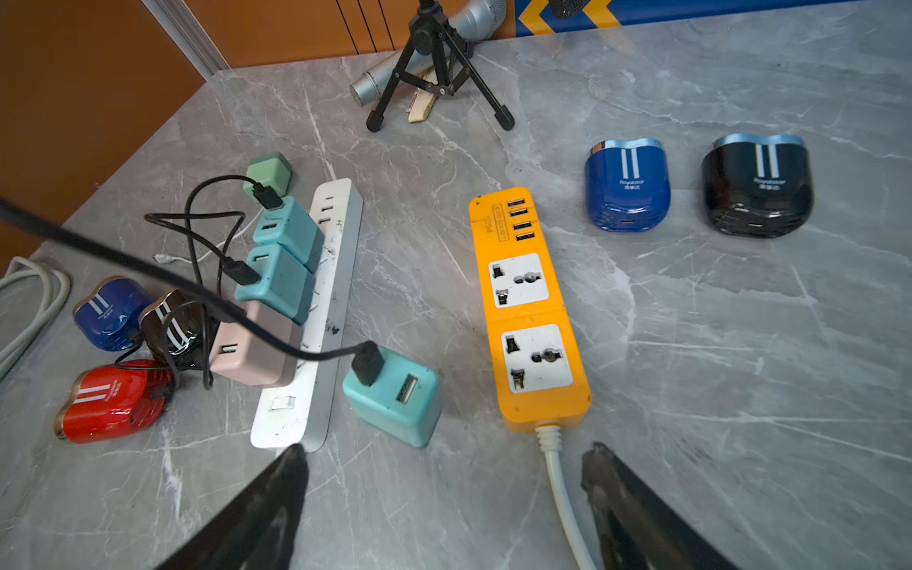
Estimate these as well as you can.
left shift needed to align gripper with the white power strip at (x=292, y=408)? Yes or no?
yes
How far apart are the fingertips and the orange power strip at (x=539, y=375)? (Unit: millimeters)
approx. 97 mm
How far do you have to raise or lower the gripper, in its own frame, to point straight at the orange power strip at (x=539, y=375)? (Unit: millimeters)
down 36 mm
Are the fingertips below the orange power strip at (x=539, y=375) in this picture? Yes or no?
yes
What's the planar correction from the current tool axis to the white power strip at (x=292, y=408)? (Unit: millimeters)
left 101 mm / down 75 mm
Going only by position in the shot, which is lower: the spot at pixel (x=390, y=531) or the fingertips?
the spot at pixel (x=390, y=531)
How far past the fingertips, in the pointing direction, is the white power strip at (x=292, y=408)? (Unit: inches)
approx. 3 in
